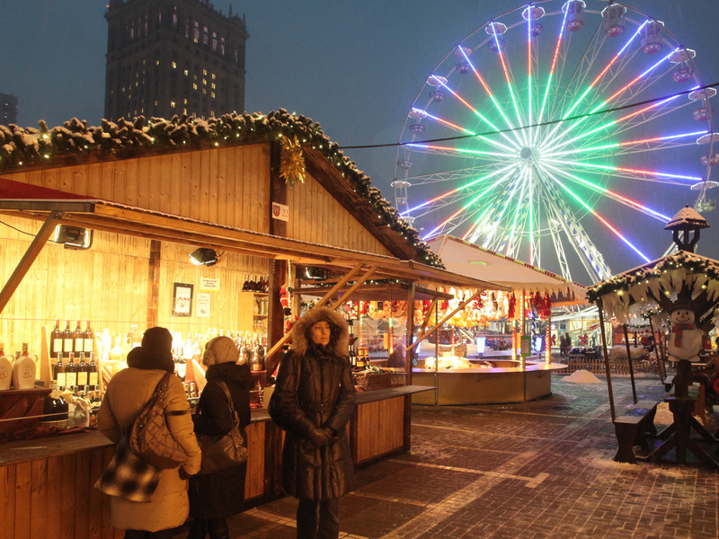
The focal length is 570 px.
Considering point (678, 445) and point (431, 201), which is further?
point (431, 201)

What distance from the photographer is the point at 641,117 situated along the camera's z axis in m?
16.9

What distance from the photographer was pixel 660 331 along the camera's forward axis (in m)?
10.1

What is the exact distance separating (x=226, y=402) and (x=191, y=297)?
2.97 meters

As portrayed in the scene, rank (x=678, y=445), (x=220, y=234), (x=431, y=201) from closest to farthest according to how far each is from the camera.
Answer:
(x=220, y=234) → (x=678, y=445) → (x=431, y=201)

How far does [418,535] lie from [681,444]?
437 centimetres

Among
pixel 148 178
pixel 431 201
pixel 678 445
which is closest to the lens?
pixel 148 178

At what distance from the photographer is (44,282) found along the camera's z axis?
5384 millimetres

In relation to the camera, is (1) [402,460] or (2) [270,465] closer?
(2) [270,465]

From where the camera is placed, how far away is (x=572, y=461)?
24.0 ft

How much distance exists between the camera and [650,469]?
22.4 ft

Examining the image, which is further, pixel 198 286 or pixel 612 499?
pixel 198 286

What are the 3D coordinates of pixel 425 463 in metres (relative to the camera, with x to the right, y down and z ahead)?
(0.87, 2.52, 7.34)

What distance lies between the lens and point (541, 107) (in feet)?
62.3

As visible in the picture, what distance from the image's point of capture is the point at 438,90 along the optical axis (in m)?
20.6

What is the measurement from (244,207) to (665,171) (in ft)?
49.9

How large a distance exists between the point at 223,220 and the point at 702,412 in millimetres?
8044

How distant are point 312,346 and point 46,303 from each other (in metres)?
2.69

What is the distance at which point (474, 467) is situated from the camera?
23.2 ft

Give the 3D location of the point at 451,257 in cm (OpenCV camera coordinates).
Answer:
(231, -30, 1399)

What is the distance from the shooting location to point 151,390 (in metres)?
3.53

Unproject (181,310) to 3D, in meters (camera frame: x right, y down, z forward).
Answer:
(-1.93, 0.45, 6.58)

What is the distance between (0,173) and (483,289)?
7245 mm
